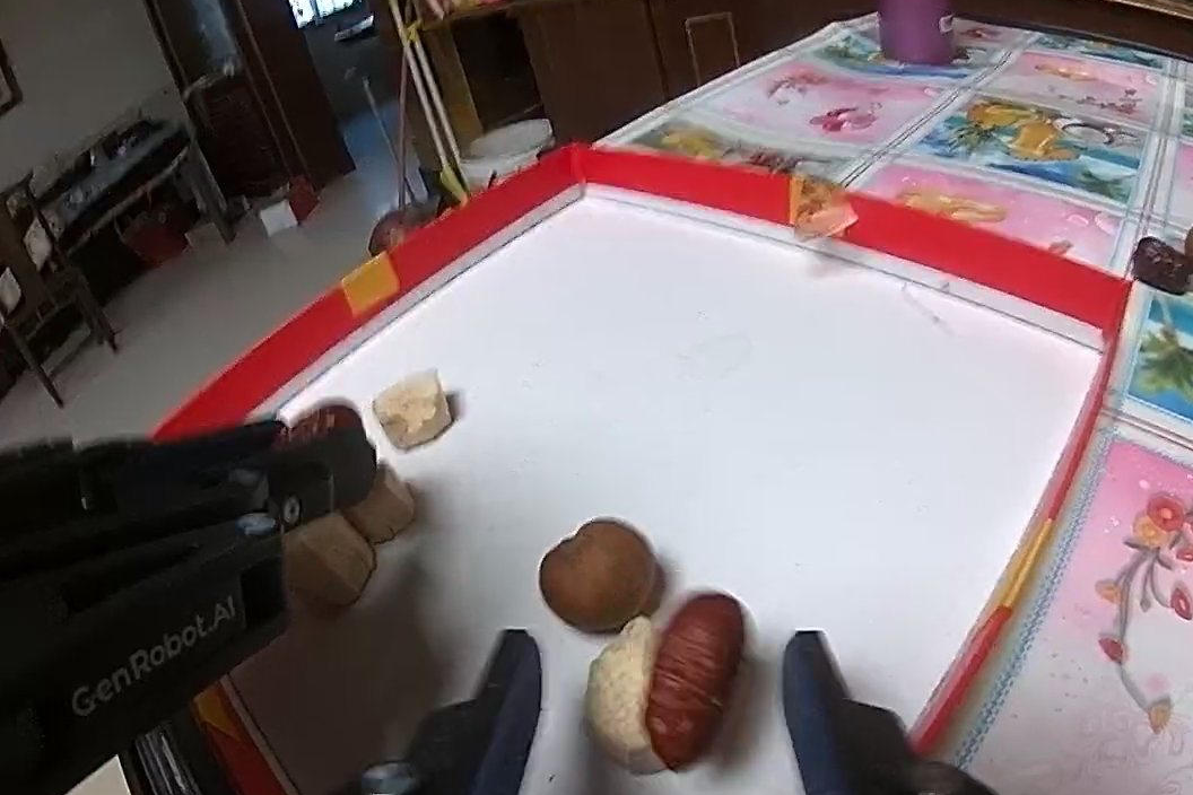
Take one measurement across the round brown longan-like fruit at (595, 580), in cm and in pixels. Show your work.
Actual size ≈ 2.6 cm
Endpoints: (548, 606), (653, 549)
Size in pixels = sqrt((653 - 548)^2 + (606 - 549)^2) = 119 px
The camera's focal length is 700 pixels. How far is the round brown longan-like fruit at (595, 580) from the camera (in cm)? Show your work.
Depth = focal length * actual size / size in pixels = 700 * 2.6 / 119 = 15.3 cm
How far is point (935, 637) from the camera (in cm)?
14.4
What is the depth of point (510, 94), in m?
1.929
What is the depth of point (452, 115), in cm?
189.4
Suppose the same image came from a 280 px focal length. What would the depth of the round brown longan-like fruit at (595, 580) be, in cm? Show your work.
Depth = focal length * actual size / size in pixels = 280 * 2.6 / 119 = 6.1 cm
